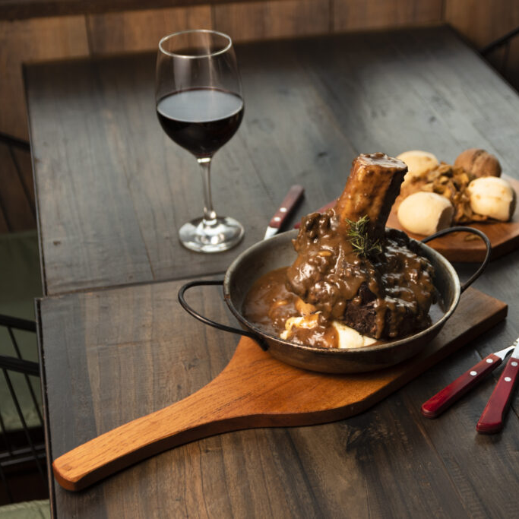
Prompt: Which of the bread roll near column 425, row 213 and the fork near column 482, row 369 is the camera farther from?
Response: the bread roll

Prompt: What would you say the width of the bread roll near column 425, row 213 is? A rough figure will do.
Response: 6 centimetres

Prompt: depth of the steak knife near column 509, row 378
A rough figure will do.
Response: 111 centimetres

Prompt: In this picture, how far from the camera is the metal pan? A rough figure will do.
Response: 106 centimetres

